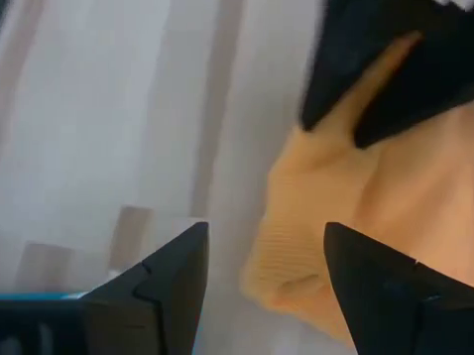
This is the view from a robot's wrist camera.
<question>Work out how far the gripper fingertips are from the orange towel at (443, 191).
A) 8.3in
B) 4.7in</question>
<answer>B</answer>
